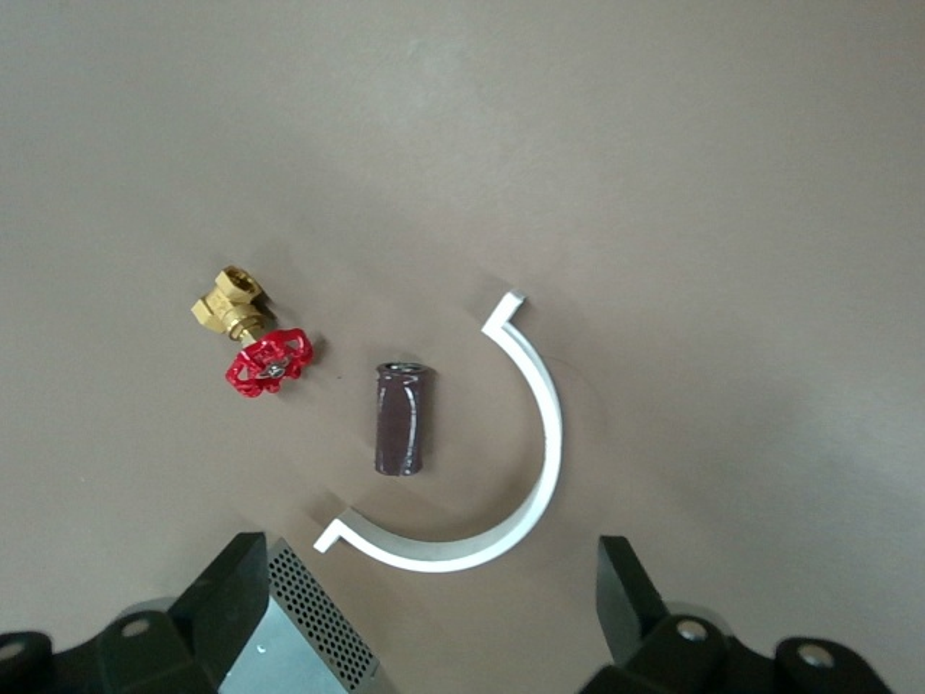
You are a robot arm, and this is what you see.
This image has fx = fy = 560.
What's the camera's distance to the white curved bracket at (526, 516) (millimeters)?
314 millimeters
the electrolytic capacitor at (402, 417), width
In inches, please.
1.1 inches
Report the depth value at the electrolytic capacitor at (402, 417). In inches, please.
12.5 inches
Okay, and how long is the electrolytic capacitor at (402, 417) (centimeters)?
6.5 centimeters
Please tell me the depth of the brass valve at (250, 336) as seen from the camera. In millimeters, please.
325 millimeters
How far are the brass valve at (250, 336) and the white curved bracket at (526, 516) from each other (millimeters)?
189 millimeters
